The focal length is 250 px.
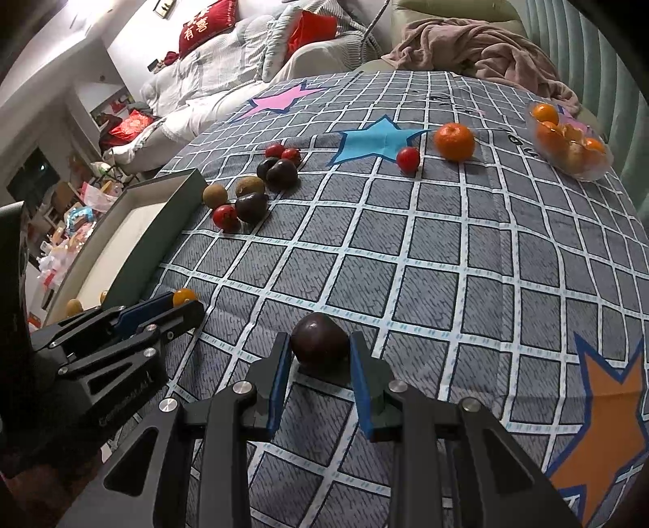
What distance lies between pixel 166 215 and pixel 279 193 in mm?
117

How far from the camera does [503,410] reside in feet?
0.28

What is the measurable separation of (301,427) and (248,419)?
0.06 m

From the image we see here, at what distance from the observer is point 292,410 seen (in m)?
0.12

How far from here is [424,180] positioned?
0.603 ft

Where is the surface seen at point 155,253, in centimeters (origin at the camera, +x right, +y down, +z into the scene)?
(-15.9, -2.4, 20.6)

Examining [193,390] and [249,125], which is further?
[249,125]

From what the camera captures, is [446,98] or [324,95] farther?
[324,95]

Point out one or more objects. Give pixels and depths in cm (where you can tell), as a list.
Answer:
- dark purple fruit [321,339]: 11.3 cm
- tangerine [454,142]: 17.1 cm
- pink blanket [487,49]
- cherry tomato [408,159]: 18.4 cm

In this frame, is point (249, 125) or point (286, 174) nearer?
point (286, 174)

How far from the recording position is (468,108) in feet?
0.81

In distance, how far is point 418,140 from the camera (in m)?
0.21

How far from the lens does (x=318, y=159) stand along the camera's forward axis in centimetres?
23.8

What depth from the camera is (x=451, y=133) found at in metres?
0.17

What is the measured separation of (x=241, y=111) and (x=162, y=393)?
55.1 centimetres

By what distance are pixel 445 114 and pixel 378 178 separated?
0.17 meters

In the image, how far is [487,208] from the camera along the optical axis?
15.2 cm

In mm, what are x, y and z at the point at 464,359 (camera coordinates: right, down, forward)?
(75, 42, 108)
